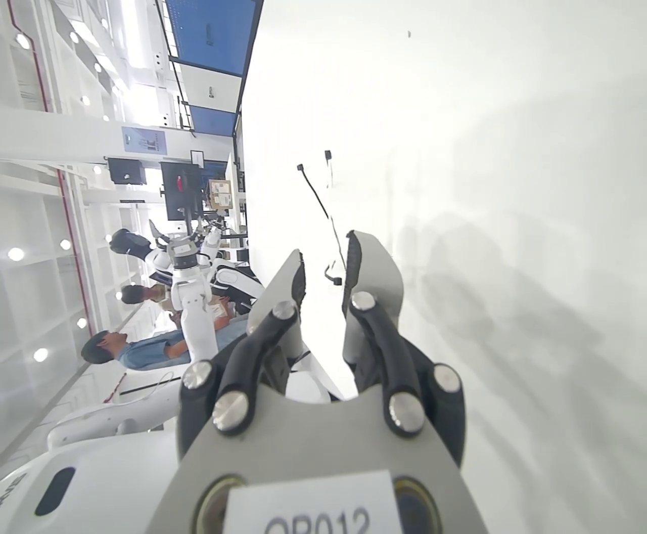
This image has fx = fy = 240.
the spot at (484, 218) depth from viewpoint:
9.7 centimeters
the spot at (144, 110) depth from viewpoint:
477.9 centimeters
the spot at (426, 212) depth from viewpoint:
12.3 centimeters
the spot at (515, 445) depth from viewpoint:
9.3 centimeters
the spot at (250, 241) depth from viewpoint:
82.3 centimeters
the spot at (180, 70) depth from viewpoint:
325.8 centimeters
